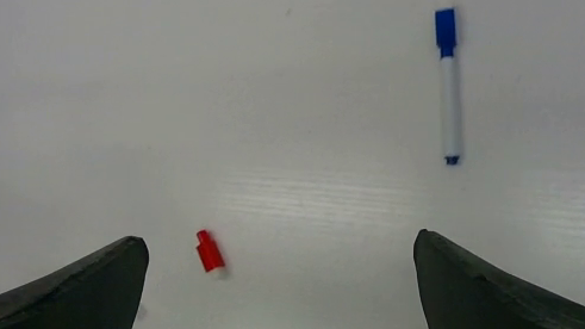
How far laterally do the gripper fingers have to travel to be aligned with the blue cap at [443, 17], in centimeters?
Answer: 10.4 cm to the right.
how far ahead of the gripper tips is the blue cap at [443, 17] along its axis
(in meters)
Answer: 0.202 m.
